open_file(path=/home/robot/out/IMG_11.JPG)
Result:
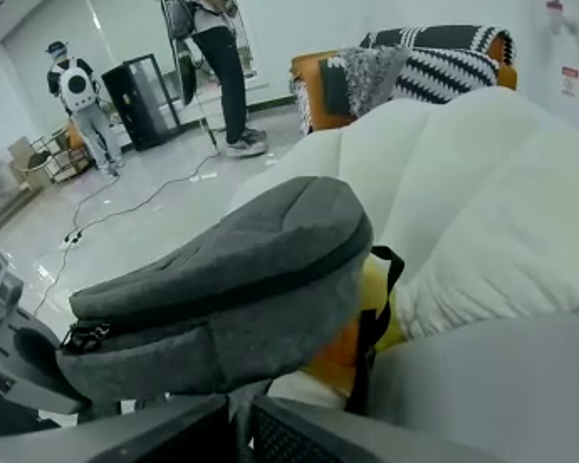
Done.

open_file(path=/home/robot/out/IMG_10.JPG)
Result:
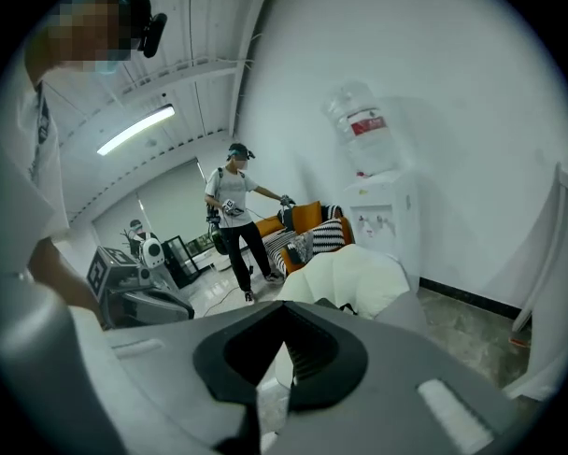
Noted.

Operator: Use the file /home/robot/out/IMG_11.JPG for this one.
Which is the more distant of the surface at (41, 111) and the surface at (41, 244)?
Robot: the surface at (41, 111)
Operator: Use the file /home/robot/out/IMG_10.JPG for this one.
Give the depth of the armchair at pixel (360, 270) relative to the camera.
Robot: 0.63 m
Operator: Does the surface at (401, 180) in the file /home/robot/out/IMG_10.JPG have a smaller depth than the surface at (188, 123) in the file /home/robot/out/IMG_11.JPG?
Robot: yes
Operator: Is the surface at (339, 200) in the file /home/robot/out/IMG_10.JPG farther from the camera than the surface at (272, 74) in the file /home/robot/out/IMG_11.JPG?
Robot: no
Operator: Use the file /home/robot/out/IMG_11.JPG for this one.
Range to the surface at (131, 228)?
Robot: 1.25 m
